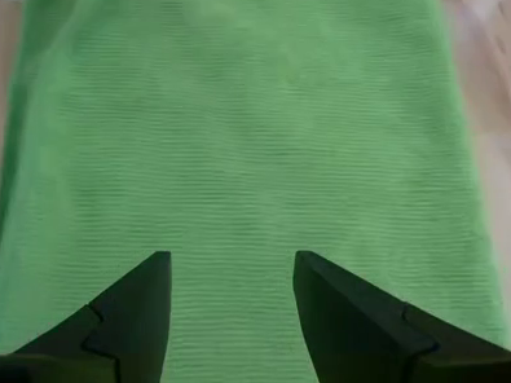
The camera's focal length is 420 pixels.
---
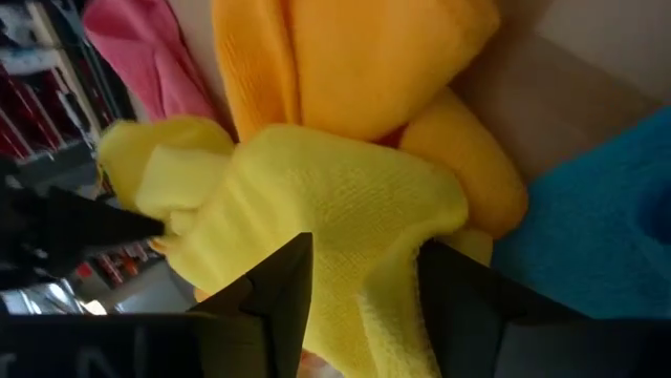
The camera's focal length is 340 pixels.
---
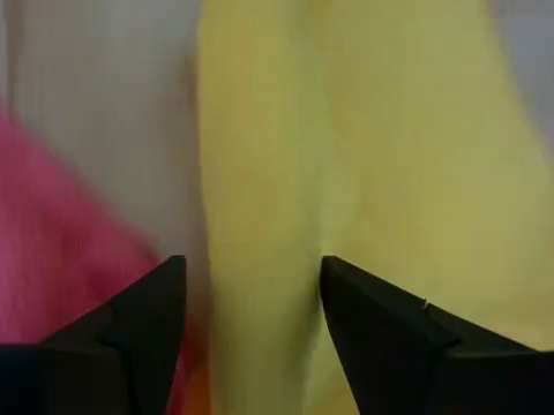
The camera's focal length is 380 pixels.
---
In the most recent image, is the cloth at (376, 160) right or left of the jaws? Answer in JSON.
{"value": "right"}

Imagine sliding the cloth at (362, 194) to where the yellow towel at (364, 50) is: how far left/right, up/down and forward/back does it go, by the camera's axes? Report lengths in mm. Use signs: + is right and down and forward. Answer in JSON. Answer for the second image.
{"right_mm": 1, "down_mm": -46, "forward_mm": -1}

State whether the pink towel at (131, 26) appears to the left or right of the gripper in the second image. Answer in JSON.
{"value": "left"}

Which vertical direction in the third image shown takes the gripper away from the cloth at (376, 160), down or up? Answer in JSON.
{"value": "down"}

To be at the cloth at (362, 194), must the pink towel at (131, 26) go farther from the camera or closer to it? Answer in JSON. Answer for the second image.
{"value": "closer"}

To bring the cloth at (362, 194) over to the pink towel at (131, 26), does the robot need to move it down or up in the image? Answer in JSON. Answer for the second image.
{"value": "up"}

